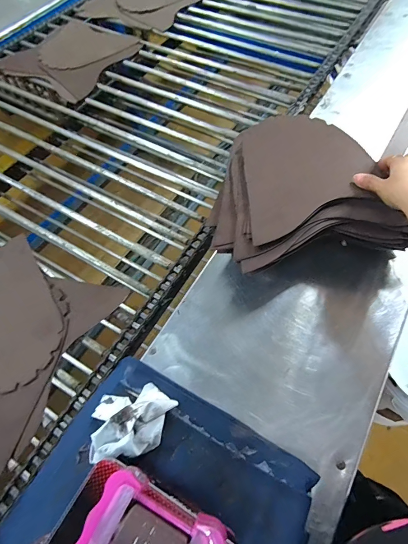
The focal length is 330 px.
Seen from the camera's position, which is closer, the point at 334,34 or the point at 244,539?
the point at 244,539

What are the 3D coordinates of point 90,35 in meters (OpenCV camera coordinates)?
(-0.314, -0.651, 0.904)

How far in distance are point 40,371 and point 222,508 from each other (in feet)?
0.981

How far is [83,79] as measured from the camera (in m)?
0.826

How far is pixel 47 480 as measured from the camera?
386 mm

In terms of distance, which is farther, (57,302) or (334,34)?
(334,34)

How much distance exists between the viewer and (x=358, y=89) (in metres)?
0.760

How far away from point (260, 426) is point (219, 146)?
53.0cm

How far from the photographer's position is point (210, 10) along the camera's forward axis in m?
1.005

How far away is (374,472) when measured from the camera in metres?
1.083

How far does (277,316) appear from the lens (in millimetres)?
490

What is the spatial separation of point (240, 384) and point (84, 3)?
124.8cm

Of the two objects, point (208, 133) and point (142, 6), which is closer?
point (208, 133)

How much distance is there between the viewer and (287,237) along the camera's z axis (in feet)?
1.517

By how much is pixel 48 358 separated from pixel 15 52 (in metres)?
0.896

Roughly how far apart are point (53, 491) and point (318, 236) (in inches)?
18.11

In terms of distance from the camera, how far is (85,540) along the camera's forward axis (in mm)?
259

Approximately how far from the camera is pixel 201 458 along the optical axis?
394mm

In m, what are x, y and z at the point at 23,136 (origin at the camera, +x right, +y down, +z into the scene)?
(-0.406, -0.306, 0.738)

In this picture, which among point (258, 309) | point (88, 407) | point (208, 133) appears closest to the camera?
point (88, 407)

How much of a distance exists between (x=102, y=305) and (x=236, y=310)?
212mm

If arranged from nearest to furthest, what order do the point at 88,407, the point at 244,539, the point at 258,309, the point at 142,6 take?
the point at 244,539 < the point at 88,407 < the point at 258,309 < the point at 142,6

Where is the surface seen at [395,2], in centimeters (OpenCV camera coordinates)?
(56.2, -79.3, 96.4)
